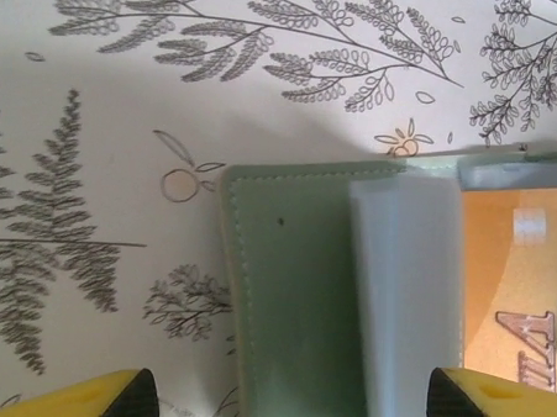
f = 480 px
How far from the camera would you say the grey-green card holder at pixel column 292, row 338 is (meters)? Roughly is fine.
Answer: 0.12
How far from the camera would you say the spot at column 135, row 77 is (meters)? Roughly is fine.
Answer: 0.11
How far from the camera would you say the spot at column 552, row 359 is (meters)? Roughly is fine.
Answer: 0.14
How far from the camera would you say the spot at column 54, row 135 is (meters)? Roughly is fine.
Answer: 0.10
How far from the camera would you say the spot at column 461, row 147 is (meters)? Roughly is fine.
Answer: 0.15
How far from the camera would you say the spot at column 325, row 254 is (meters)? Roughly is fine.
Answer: 0.12
